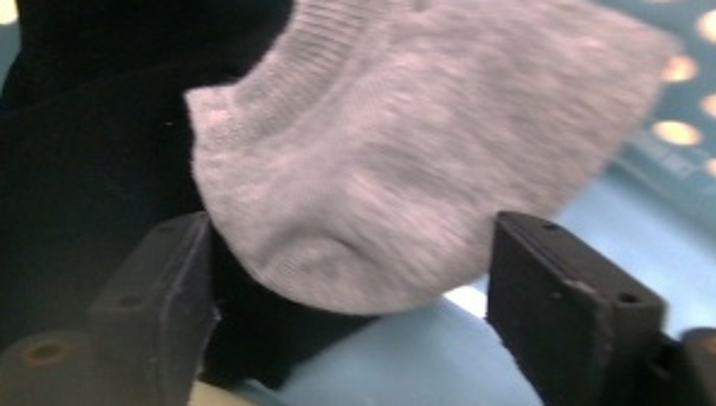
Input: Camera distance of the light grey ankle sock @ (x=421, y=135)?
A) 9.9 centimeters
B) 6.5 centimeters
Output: A) 9.9 centimeters
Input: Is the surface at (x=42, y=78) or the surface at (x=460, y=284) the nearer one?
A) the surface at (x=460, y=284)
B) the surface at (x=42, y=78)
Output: A) the surface at (x=460, y=284)
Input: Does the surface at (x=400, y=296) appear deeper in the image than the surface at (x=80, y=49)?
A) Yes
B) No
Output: B) No
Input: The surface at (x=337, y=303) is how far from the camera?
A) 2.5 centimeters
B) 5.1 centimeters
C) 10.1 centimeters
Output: C) 10.1 centimeters
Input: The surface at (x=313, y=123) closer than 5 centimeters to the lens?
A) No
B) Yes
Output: A) No
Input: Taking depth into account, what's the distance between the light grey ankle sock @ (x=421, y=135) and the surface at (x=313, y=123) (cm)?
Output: 2.3 centimeters
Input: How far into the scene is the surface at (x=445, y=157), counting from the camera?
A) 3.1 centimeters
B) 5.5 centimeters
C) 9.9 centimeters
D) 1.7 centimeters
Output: C) 9.9 centimeters
